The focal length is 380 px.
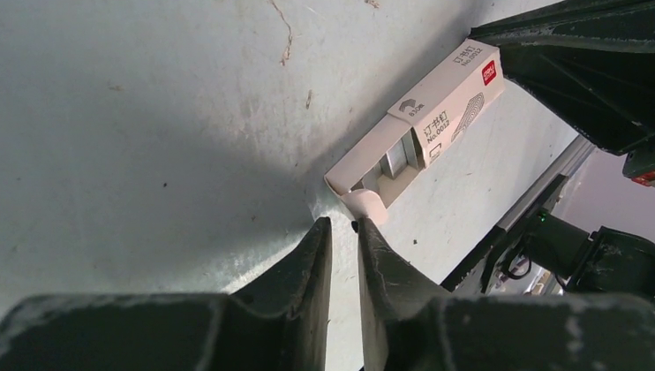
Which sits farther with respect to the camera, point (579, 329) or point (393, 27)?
point (393, 27)

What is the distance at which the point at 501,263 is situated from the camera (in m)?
0.42

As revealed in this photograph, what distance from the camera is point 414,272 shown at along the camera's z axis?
89 millimetres

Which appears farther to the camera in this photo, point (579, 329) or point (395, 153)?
point (395, 153)

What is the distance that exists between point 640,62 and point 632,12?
22 millimetres

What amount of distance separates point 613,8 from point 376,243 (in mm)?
114

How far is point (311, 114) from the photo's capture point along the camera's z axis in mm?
124

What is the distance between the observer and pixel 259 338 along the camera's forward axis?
0.147ft

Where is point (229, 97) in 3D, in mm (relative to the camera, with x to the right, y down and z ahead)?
(-26, -23, 100)

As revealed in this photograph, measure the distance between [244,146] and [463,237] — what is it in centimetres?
24.7

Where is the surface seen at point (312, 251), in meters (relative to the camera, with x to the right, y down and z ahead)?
(-0.004, 0.018, 0.105)

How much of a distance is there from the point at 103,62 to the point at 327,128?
7.1cm

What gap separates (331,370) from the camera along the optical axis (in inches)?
9.23

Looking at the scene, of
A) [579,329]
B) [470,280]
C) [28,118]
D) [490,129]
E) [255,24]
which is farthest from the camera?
[470,280]

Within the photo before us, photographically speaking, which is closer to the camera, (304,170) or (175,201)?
(175,201)

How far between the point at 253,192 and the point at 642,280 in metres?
0.42

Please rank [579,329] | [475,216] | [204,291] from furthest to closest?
[475,216] > [204,291] > [579,329]

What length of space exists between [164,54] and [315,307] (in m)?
0.06

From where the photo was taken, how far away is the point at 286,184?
0.13 m

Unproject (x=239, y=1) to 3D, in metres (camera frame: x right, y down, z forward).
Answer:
(-0.021, -0.044, 0.090)

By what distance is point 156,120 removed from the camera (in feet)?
0.29

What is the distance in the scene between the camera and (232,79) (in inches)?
3.87

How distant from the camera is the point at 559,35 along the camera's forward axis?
0.431ft
